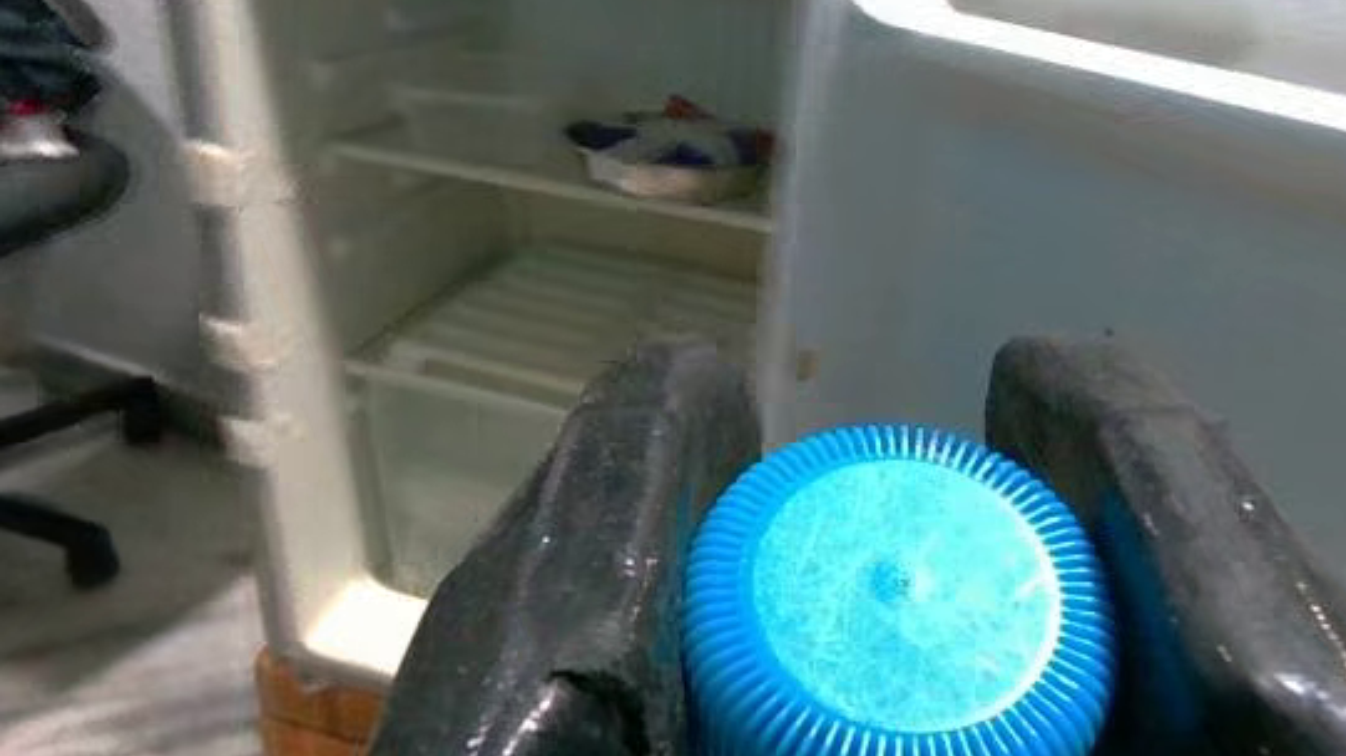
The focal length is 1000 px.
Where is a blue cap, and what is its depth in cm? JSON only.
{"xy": [896, 645], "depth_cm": 6.6}
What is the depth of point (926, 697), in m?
0.064
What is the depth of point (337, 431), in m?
0.819
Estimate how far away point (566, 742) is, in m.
0.056
